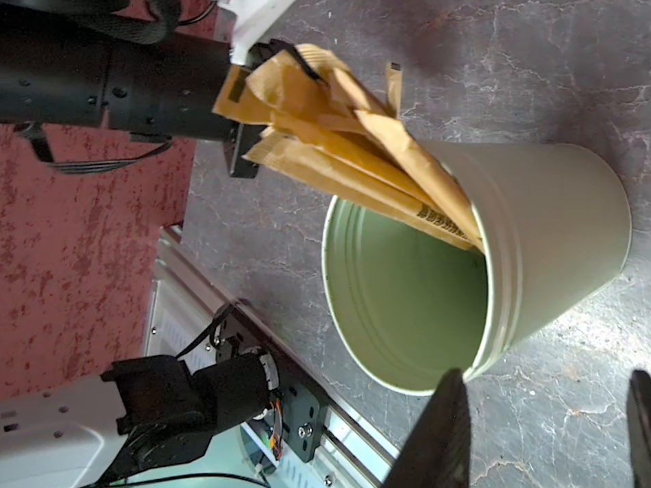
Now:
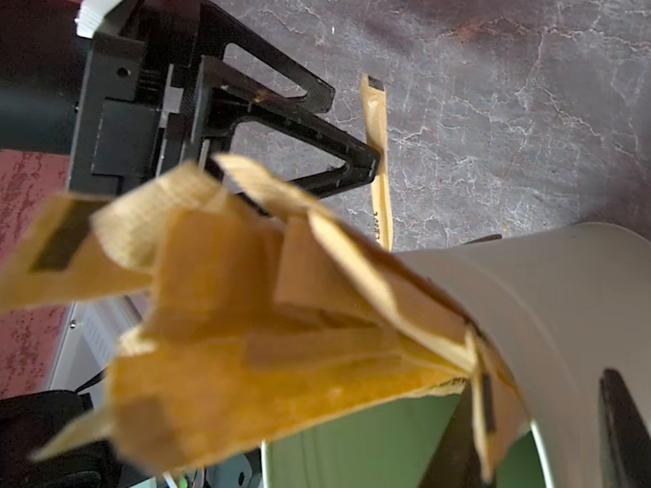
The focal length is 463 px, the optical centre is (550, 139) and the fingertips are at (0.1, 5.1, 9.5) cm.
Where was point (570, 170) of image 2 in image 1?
[528, 111]
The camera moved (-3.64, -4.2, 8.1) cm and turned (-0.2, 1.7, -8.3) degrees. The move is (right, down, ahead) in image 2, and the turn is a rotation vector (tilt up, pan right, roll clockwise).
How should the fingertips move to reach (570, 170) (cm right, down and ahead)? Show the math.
Same point in image 1: (528, 111)
Lens distortion: small, but non-square pixels can throw off triangulation
Depth ~ 27.6 cm
Right of the camera = (x - centre x) * depth / focal length = (570 - 550) * 27.6 / 463 = 1.2 cm
Down from the camera = (y - centre y) * depth / focal length = (170 - 139) * 27.6 / 463 = 1.8 cm
From the fingertips = (right, down, depth) - fingertips = (1.2, 1.8, 27.6) - (0.1, 5.1, 9.5) = (1.1, -3.3, 18.1) cm
Would the fingertips close on that exact spot? no
